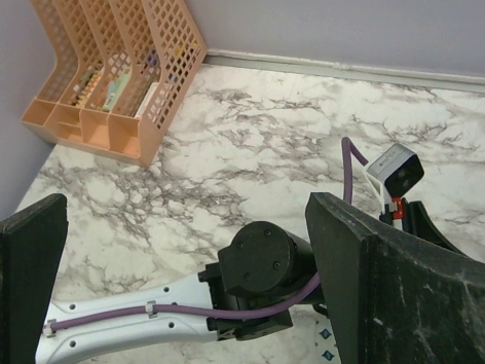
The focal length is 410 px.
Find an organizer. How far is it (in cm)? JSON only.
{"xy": [124, 36], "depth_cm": 80.9}
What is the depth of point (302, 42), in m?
0.792
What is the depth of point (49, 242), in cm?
13.0
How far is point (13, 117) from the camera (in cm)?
90.9
